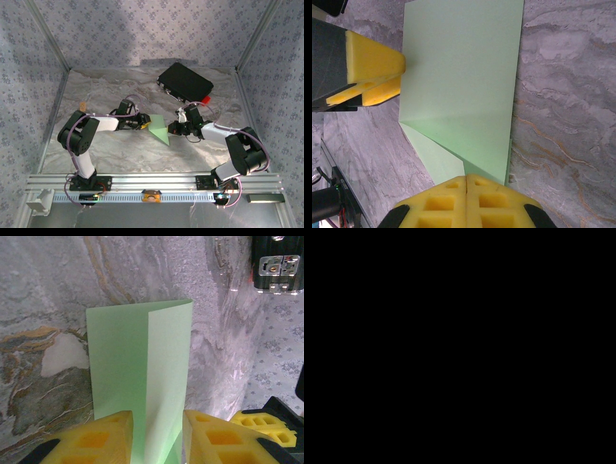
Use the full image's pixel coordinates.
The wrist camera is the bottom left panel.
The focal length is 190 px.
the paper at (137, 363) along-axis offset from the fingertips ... 0.8 centimeters
